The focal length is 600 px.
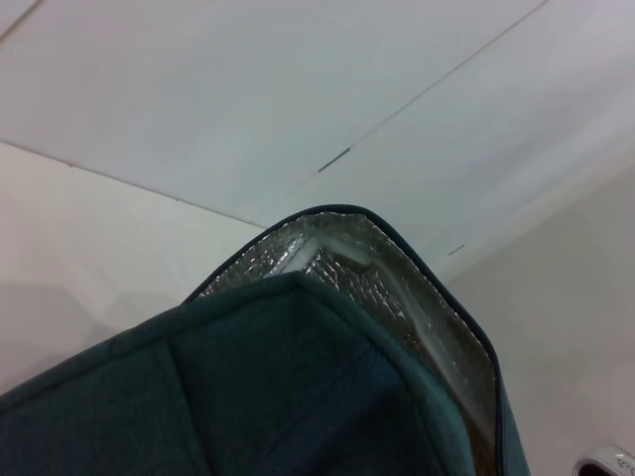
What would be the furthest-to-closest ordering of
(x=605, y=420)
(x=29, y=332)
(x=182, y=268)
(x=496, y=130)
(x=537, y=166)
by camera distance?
1. (x=605, y=420)
2. (x=537, y=166)
3. (x=496, y=130)
4. (x=182, y=268)
5. (x=29, y=332)

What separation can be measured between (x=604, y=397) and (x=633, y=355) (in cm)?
10.9

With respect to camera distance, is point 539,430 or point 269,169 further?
point 539,430

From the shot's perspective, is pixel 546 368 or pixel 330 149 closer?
pixel 330 149

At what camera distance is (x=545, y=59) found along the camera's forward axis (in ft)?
2.190

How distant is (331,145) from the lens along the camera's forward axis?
60.2 cm

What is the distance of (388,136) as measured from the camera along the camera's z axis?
64.5 cm

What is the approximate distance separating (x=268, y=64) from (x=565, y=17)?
0.339 m

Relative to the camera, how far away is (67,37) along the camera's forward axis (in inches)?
13.59

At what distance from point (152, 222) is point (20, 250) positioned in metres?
0.153

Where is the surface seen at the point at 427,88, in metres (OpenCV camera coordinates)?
(0.114, -0.150, 0.596)

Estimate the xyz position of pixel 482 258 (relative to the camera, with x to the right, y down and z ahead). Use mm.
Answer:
(413, 43, 1462)

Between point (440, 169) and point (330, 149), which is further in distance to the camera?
point (440, 169)

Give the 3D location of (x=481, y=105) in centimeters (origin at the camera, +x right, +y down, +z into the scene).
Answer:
(19.4, -15.4, 69.3)

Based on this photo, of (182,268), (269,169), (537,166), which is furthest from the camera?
(537,166)

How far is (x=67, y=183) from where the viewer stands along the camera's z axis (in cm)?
42.9

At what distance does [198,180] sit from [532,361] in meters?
1.099

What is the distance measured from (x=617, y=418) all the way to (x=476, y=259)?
0.448 m

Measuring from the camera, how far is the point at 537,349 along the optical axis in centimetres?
139.8

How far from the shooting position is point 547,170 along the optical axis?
1.052 m

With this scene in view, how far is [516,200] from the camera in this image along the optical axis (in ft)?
3.736

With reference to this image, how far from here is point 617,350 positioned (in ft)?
4.355

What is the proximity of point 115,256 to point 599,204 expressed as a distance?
1.260 m
